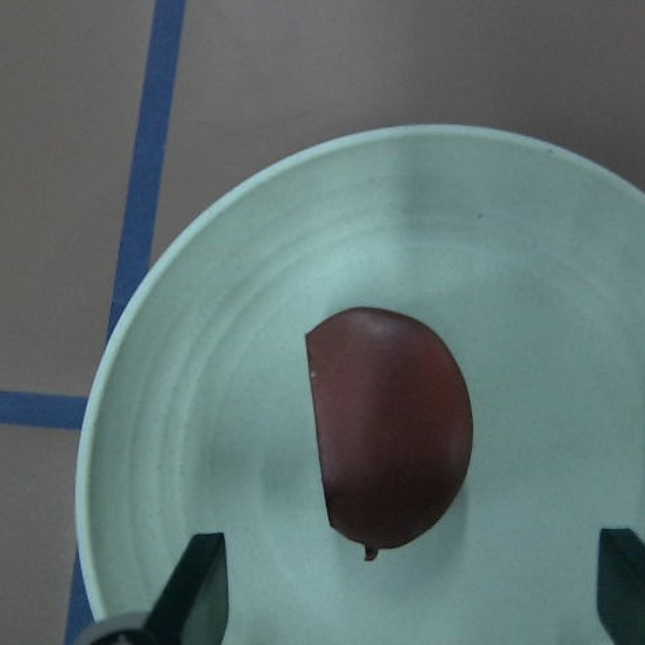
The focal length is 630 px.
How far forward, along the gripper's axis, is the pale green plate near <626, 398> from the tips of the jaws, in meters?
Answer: ~0.042 meters
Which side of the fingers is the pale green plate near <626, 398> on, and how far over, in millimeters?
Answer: right 72 millimeters
